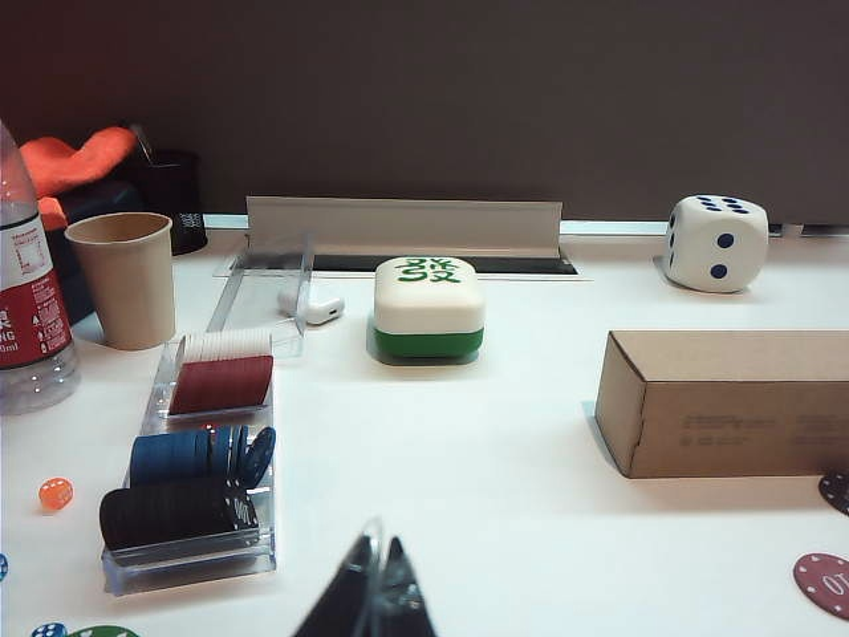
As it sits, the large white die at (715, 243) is eight centimetres tall.
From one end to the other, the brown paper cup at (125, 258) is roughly eleven centimetres.
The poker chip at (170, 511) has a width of three centimetres.
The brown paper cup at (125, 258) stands nine centimetres high.
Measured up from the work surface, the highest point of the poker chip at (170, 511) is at four centimetres.
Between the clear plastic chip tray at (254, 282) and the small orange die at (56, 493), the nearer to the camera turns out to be the small orange die.
